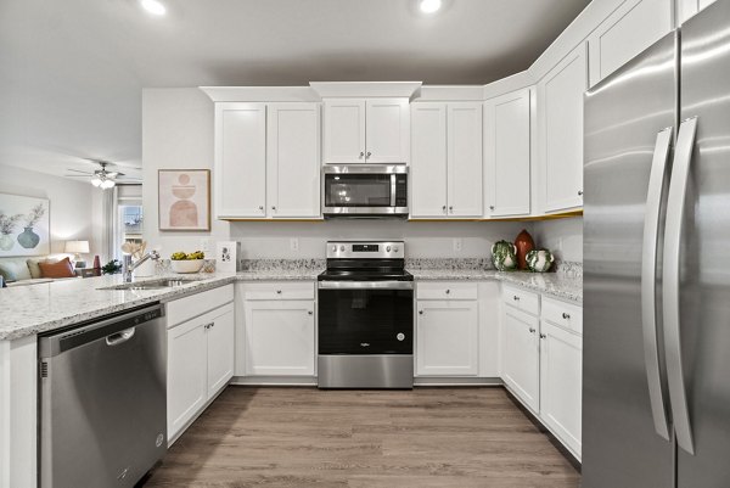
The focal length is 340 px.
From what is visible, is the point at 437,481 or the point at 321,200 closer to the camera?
the point at 437,481

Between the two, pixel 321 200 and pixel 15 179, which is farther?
pixel 15 179

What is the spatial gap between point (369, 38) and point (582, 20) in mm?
1352

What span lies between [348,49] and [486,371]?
2.76m

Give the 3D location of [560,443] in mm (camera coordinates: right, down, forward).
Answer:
(1108, 1132, 1953)

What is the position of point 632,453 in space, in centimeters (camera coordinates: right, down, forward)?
(81, 64, 105)

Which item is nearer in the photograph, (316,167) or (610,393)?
(610,393)

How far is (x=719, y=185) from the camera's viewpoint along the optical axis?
773mm

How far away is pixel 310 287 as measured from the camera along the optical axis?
109 inches

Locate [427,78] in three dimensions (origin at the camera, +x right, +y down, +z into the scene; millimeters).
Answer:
(575, -1518, 3158)

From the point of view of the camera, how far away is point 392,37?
8.22 feet

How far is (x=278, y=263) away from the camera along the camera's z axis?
329 centimetres

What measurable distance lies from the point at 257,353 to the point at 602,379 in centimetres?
236

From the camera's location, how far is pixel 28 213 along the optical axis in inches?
264

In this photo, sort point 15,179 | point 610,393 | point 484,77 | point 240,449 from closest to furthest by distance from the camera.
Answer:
point 610,393, point 240,449, point 484,77, point 15,179

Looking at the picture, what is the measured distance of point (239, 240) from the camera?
3297mm

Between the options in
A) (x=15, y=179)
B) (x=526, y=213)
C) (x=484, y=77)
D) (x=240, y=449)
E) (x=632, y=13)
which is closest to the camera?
(x=632, y=13)

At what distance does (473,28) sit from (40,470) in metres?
3.18

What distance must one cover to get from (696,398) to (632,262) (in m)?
0.37

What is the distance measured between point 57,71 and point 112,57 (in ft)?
2.30

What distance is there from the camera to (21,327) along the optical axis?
1.07 metres

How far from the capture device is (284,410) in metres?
2.41

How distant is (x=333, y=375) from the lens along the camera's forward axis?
8.91 feet
